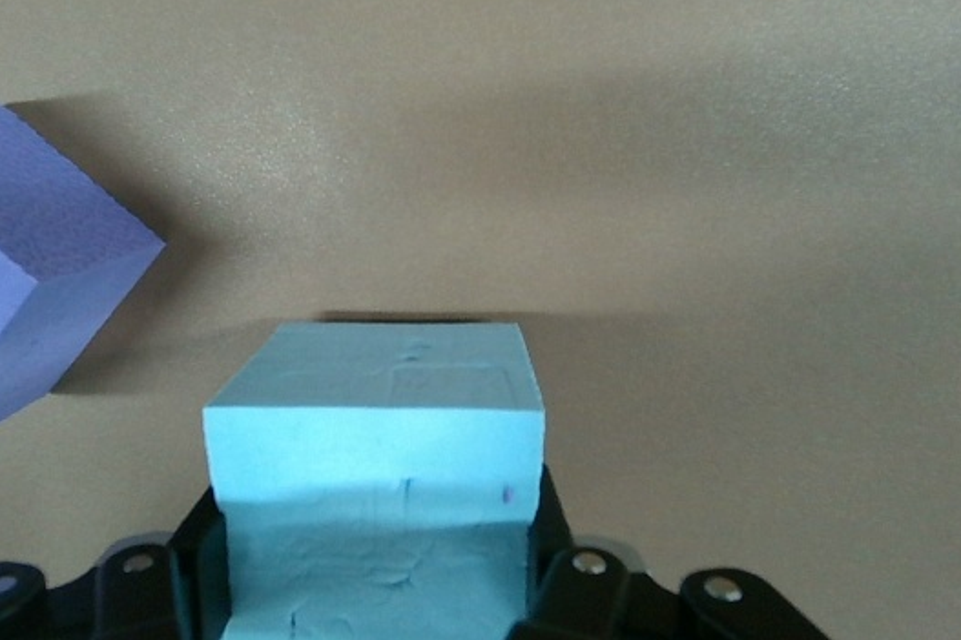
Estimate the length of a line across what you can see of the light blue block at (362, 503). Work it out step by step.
Physical size ≈ 5.9 cm
Endpoints: (217, 503), (537, 503)
Apparent size = 537 - 217 = 320 px
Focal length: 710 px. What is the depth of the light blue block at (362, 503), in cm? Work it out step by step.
Depth = focal length × physical size / apparent size = 710 × 5.9 / 320 = 13.1 cm
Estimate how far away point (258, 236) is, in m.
0.195
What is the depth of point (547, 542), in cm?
12.4
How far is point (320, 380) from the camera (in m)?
0.139
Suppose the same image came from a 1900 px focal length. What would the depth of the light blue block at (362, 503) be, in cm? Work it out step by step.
Depth = focal length × physical size / apparent size = 1900 × 5.9 / 320 = 35.0 cm
